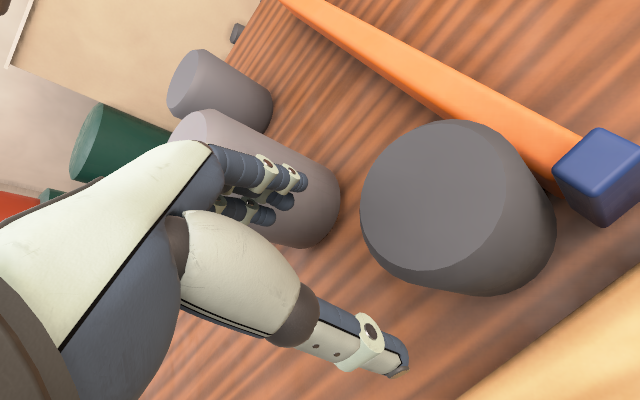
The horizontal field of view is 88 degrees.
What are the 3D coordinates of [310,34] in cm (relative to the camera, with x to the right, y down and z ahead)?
(-1.1, -19.7, 39.3)

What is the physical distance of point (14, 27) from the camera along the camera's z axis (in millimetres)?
2273

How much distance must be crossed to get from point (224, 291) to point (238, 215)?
9.9 cm

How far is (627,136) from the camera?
0.17 m

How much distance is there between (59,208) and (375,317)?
8.28 inches

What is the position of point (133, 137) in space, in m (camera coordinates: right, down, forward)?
(-1.183, -0.396, 2.093)

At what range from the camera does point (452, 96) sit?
0.20 metres

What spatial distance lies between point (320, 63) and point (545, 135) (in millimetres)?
261

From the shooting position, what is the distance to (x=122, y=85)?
80.00 inches

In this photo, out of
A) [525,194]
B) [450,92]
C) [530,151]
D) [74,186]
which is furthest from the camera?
[74,186]

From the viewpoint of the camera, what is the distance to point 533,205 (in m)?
0.13

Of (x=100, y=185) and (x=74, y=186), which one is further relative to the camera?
(x=74, y=186)

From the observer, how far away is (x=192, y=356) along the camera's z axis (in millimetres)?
376

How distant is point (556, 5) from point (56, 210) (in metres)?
0.28

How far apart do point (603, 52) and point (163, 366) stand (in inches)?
20.18

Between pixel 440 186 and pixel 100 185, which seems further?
pixel 440 186

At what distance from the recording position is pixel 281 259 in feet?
0.29

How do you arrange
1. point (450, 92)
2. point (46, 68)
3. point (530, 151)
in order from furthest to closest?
point (46, 68) → point (450, 92) → point (530, 151)

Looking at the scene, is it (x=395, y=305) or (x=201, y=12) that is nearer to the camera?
(x=395, y=305)

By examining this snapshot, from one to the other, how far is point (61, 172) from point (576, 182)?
379.3cm

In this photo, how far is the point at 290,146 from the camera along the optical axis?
359 millimetres

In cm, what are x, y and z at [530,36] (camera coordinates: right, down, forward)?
(13.8, -10.7, 21.6)

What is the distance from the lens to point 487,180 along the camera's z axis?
13.1 cm
